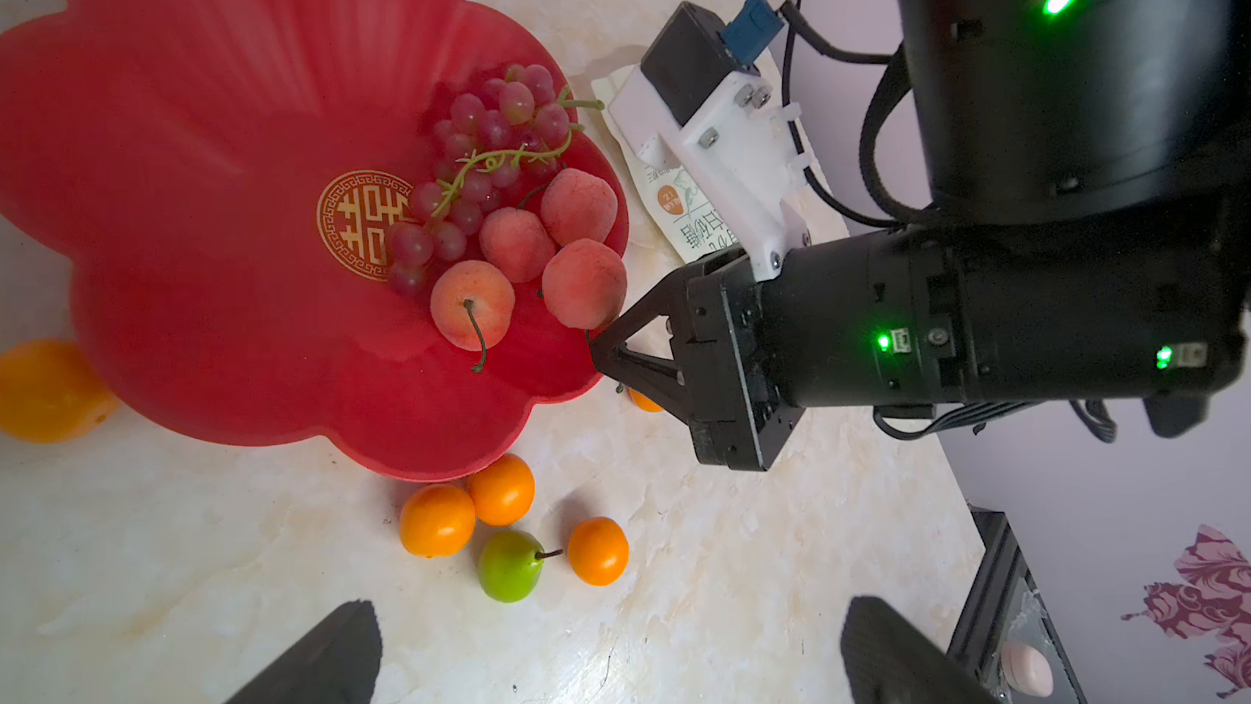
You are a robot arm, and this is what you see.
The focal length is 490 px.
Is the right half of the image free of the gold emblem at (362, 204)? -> yes
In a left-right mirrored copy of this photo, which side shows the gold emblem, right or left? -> right
